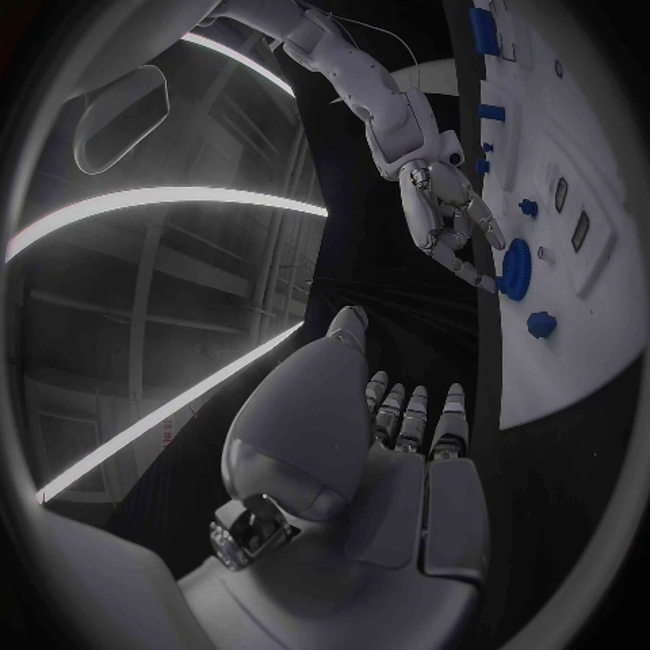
- Depth reading at point <415, 317>?
A) 61.1 cm
B) 100.2 cm
- B
- point <188, 267> further from lens than point <377, 360>
A) No
B) Yes
- B
- When you look at this photo, can you tell me which of the two, point <373, 351> or point <202, 276>, is positioned farther away from the camera that took it?
A) point <373, 351>
B) point <202, 276>
- B
- Please report the distance between the lens and point <431, 291>.
A) 26.3 cm
B) 102.9 cm
C) 13.3 cm
D) 52.0 cm
- B
- Distance of point <202, 276> relative to point <188, 267>?
A) 4.4 cm
B) 7.2 cm
C) 19.8 cm
D) 12.0 cm
- C
- How far would I have to move to get from point <373, 351> to point <377, 360> in a straight line?
A) 9.5 cm
B) 5.6 cm
C) 16.2 cm
D) 3.3 cm
- B
- What distance separates point <427, 301> from the camera?
A) 101.6 cm
B) 152.7 cm
C) 45.0 cm
D) 67.6 cm
- A
